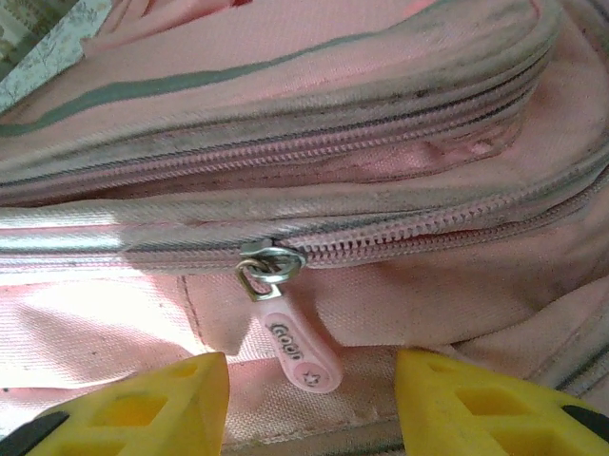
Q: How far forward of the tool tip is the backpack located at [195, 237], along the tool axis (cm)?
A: 0.8 cm.
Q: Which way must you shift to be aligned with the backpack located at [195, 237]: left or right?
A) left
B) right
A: A
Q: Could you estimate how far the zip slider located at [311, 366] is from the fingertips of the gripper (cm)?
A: 0.3 cm.
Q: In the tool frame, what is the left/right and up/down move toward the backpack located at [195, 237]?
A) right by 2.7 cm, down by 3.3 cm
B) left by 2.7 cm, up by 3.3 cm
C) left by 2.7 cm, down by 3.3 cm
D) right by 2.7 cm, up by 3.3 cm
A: B
